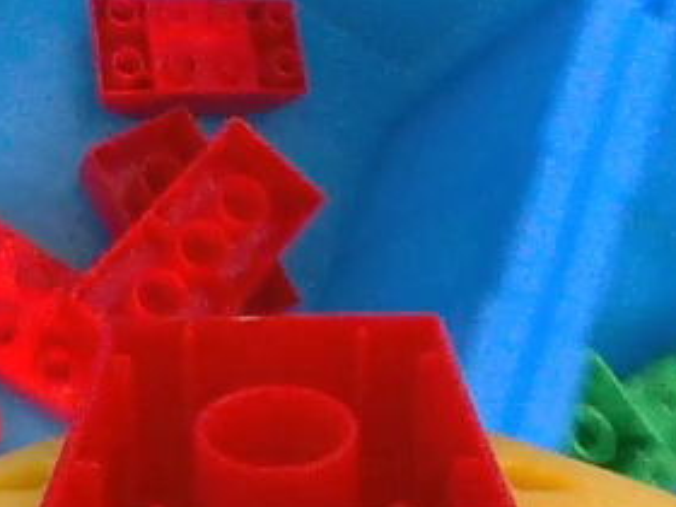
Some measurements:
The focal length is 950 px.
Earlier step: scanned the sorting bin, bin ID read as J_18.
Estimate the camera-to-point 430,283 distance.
21.7 centimetres
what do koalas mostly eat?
Koalas mostly eat eucalyptus leaves.
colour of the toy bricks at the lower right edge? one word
Green
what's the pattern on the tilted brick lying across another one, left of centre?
It has a row of round rings along its face.
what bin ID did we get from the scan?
The bin ID was read as J_18.
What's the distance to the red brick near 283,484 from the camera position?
6.9 centimetres
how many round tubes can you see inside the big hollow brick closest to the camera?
Just one
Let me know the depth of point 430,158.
26.2 centimetres
